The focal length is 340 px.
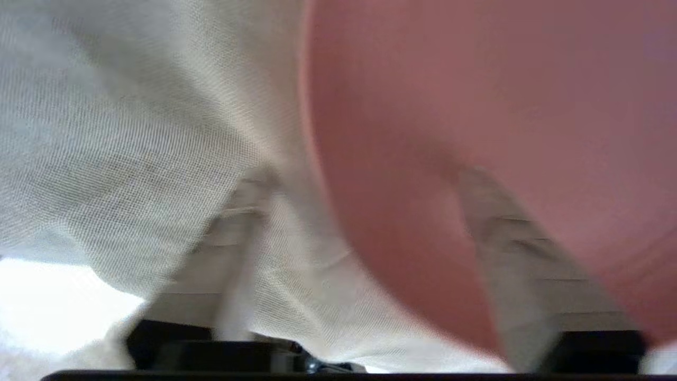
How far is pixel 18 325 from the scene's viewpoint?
518mm

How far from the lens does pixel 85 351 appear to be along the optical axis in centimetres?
54.6

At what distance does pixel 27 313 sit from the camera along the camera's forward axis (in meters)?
0.519

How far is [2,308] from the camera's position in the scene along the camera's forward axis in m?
0.511

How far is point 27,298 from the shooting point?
516mm

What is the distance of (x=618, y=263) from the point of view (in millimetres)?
140

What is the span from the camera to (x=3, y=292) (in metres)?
0.508

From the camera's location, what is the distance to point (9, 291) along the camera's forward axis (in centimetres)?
51.0
